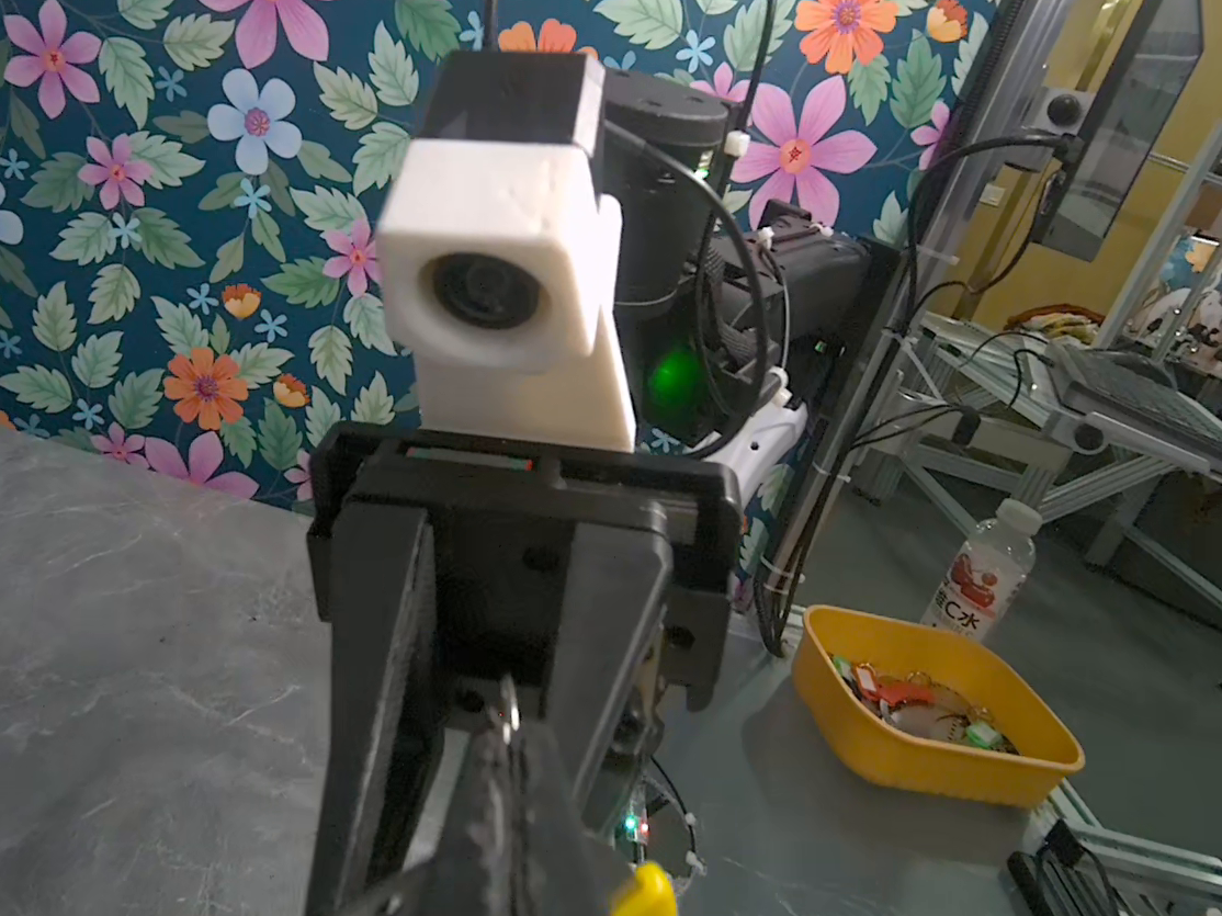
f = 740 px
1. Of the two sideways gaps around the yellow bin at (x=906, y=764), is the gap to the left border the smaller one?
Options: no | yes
no
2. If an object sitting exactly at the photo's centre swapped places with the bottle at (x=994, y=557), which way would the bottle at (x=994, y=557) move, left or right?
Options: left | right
left
